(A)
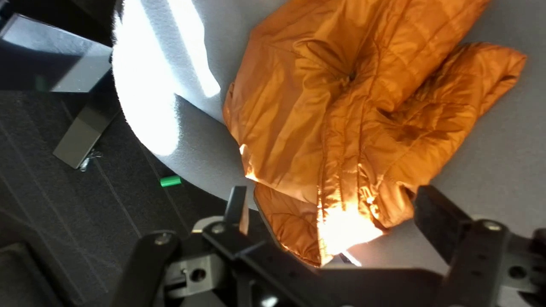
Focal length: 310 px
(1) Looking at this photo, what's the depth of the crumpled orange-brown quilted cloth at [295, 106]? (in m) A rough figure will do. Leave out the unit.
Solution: 0.46
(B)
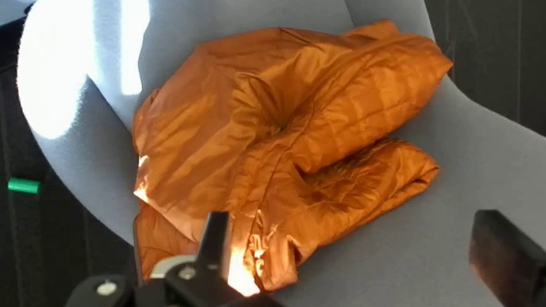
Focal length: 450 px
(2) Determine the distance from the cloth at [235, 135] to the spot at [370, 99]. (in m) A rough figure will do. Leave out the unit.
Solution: 0.19
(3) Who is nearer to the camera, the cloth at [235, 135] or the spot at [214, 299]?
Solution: spot at [214, 299]
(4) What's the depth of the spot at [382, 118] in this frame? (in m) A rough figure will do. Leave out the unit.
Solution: 0.64
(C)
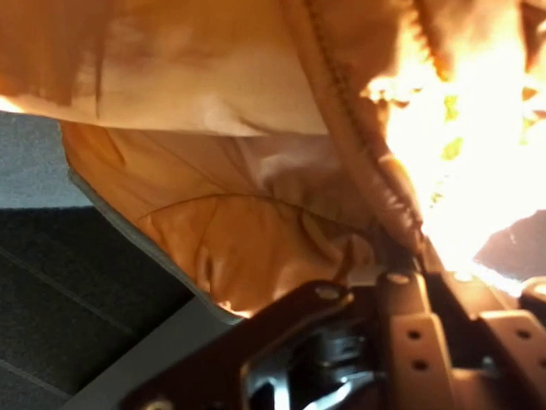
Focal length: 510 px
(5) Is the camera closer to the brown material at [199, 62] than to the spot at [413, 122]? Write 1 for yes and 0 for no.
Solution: 0
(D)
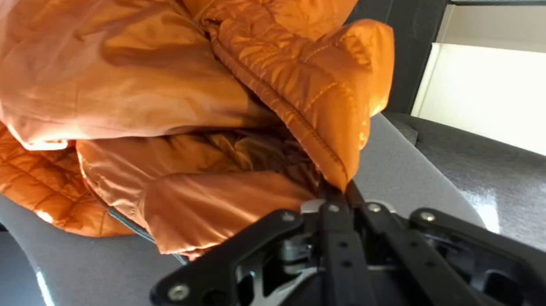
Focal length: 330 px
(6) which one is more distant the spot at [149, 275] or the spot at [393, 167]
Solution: spot at [393, 167]
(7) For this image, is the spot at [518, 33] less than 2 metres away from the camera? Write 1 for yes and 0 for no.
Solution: 1
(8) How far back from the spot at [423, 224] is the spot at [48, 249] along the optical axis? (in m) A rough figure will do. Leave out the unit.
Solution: 0.30
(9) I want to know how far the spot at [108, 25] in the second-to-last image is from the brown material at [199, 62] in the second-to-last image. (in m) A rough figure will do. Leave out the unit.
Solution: 0.03
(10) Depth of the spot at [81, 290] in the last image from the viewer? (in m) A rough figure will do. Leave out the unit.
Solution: 0.40
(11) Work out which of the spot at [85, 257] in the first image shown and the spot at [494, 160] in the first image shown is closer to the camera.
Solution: spot at [494, 160] in the first image shown
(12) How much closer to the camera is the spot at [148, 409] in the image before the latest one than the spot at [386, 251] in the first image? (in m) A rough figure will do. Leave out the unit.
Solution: 0.39
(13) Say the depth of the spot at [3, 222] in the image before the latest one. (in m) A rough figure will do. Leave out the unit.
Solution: 0.75
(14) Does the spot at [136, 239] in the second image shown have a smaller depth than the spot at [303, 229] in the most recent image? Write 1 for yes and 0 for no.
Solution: 0
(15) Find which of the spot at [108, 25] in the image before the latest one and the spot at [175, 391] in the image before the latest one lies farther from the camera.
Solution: spot at [108, 25] in the image before the latest one
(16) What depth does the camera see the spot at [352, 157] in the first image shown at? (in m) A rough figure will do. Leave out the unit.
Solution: 0.41
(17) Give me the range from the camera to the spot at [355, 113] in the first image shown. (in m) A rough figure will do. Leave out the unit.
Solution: 0.41
